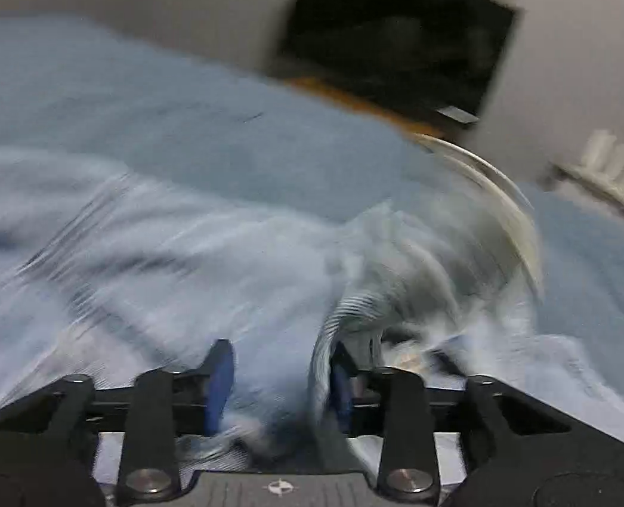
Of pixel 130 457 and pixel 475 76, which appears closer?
pixel 130 457

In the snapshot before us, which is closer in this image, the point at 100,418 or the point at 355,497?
the point at 355,497

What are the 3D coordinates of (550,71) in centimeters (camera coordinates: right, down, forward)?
(96.8, -71.0, 149.3)

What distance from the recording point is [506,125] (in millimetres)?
1647

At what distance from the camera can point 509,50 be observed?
1516 mm

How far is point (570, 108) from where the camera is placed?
1528 mm

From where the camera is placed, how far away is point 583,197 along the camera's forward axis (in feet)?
4.882

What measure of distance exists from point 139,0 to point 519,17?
1.732 metres

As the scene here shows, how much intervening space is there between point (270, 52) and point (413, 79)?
635 millimetres

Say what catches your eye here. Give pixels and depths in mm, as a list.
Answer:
- dark screen (396,32): 1539 mm

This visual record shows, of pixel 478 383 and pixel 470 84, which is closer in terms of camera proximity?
pixel 478 383

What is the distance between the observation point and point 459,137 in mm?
1727

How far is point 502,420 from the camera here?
0.073 m

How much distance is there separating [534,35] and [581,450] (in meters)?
1.855

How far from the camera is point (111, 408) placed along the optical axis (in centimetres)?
8.0

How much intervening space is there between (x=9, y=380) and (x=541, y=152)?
74.84 inches

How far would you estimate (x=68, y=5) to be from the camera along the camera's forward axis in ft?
5.460

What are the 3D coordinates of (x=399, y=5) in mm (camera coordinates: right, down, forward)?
(348, -933, 1481)
